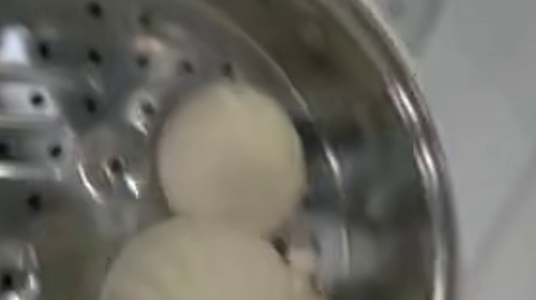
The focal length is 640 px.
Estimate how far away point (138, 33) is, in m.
0.315
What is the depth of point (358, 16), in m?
0.284
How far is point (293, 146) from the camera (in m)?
0.311
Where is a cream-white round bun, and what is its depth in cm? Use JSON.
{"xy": [230, 153], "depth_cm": 29.5}
